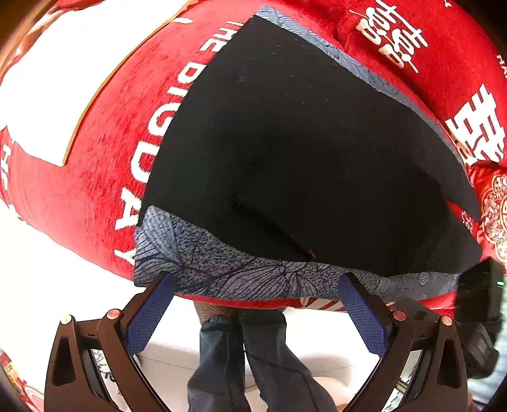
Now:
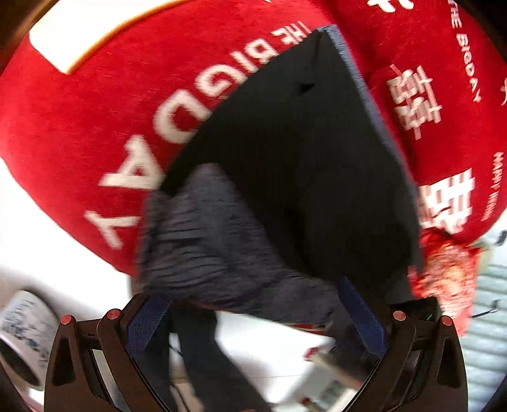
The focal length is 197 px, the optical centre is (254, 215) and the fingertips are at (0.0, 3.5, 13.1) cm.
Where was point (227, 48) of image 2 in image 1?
[162, 89]
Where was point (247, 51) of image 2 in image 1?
[180, 81]
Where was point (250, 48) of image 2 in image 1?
[182, 77]
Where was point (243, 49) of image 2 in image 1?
[176, 82]
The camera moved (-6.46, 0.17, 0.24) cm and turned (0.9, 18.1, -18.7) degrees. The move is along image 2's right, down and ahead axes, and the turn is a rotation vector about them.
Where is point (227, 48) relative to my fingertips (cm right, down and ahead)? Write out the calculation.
Match in image 1: (162, 89)
Lens distortion: too large to triangulate
Estimated depth ≈ 11.2 cm
Right of the camera ≈ -2.1 cm
Down from the camera ≈ -13.1 cm
From the fingertips = (right, down, depth) − fingertips = (-2.1, -13.1, 11.2) − (0.0, 3.5, 13.1) = (-2.1, -16.6, -1.9) cm
Between the fingers? no
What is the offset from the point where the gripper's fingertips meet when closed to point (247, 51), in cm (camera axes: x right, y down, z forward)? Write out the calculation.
Match in image 1: (180, 81)
Lens distortion: too large to triangulate
Estimated depth ≈ 12.0 cm
Right of the camera ≈ -0.5 cm
Down from the camera ≈ -13.5 cm
From the fingertips = (right, down, depth) − fingertips = (-0.5, -13.5, 12.0) − (0.0, 3.5, 13.1) = (-0.5, -17.0, -1.1) cm
Between the fingers? no
